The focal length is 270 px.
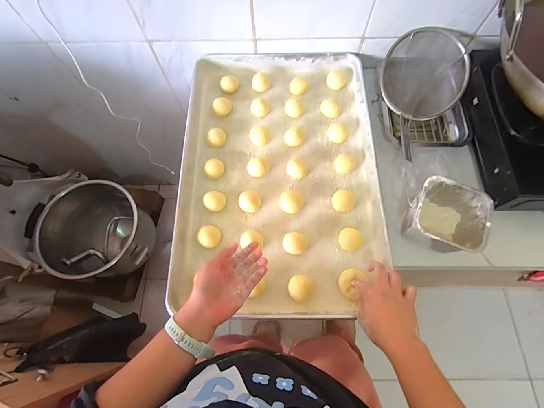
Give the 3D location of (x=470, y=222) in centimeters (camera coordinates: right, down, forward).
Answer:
(36.7, 3.5, 49.9)

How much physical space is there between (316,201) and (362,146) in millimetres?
169

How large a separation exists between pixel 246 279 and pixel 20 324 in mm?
569

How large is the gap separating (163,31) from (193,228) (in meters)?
0.448

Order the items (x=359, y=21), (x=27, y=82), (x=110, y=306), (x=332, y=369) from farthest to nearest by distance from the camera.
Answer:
(x=110, y=306)
(x=27, y=82)
(x=359, y=21)
(x=332, y=369)

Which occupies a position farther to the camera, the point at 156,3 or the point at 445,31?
the point at 445,31

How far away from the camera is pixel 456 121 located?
62.1 cm

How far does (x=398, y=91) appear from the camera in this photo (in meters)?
0.640

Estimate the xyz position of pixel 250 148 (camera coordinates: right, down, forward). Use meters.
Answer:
(-0.049, -0.124, 0.606)

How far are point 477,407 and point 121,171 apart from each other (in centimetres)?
180.9

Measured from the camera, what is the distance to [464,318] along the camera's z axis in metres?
1.184

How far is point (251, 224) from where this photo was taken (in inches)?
21.62

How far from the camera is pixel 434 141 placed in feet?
1.936

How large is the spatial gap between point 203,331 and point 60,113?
901 millimetres

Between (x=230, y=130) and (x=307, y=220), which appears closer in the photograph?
(x=307, y=220)

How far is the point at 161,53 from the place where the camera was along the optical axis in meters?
0.653

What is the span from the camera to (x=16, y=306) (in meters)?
0.599

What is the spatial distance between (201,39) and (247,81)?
136 millimetres

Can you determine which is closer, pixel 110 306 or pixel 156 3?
pixel 156 3

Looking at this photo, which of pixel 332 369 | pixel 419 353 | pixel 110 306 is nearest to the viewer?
pixel 419 353

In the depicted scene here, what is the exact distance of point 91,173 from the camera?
3.867ft

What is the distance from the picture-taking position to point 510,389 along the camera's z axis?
1.042 metres

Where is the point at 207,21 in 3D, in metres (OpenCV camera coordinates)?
(-0.143, -0.400, 0.596)
